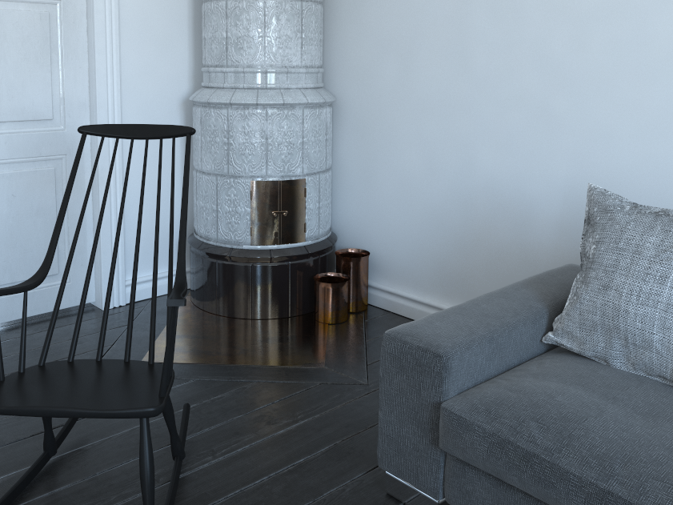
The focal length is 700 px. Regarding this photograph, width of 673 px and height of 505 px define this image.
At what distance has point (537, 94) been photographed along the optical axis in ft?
9.10

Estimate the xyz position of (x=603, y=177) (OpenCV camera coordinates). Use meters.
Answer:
(1.00, -0.28, 2.65)

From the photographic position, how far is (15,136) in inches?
121

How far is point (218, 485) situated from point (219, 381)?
68 cm

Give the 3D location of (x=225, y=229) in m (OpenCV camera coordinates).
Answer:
(-0.53, -0.11, 3.36)

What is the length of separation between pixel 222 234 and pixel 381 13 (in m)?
1.31

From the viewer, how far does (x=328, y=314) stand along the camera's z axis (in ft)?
11.0

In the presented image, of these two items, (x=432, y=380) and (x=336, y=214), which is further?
(x=336, y=214)

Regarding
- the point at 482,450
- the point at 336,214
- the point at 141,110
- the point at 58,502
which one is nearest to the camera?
the point at 482,450

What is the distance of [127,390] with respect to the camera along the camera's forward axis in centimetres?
187

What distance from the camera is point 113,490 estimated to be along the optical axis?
210cm

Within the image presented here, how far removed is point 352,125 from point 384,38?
1.57 ft

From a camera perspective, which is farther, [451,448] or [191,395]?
[191,395]

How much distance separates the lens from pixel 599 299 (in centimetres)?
200

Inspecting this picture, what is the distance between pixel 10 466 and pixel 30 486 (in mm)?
143

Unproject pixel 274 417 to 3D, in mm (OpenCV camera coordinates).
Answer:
(-216, 560, 2530)

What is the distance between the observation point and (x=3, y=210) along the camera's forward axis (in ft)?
10.3

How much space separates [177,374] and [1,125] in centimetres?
136

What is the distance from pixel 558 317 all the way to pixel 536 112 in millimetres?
992

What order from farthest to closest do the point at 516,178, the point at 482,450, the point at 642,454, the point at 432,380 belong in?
1. the point at 516,178
2. the point at 432,380
3. the point at 482,450
4. the point at 642,454

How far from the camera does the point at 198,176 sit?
3428 millimetres

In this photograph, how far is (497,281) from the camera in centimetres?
309
